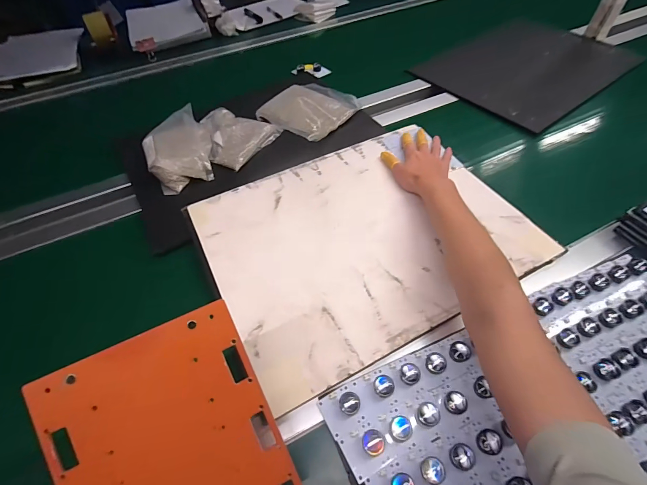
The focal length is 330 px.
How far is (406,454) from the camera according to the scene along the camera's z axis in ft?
1.123

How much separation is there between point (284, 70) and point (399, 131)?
0.559 meters

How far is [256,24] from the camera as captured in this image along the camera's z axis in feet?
3.370

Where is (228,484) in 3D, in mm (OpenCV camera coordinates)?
(-77, 197, 266)

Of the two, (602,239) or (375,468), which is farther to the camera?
(602,239)

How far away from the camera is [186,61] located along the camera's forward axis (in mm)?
931

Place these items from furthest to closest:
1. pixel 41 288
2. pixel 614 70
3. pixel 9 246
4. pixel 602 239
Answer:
pixel 614 70
pixel 41 288
pixel 9 246
pixel 602 239

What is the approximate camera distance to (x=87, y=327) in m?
0.795

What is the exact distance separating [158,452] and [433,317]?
0.333m

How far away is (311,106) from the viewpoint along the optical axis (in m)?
0.690

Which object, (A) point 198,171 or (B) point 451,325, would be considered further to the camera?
(A) point 198,171

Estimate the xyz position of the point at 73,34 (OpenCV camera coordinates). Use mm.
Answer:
(-771, -643, 1007)

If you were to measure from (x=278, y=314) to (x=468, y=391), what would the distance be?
0.248m

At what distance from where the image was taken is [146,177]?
589 millimetres

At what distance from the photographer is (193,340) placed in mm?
280

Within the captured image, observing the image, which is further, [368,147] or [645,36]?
[645,36]

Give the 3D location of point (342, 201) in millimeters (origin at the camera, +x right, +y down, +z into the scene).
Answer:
(33, -69, 552)

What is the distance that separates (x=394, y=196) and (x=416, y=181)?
0.142ft

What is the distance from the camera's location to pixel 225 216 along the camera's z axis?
541 millimetres

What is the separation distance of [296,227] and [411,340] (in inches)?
9.54

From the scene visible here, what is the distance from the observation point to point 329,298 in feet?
1.481

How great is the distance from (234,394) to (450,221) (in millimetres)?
319

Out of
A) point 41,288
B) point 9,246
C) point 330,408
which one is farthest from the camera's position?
point 41,288
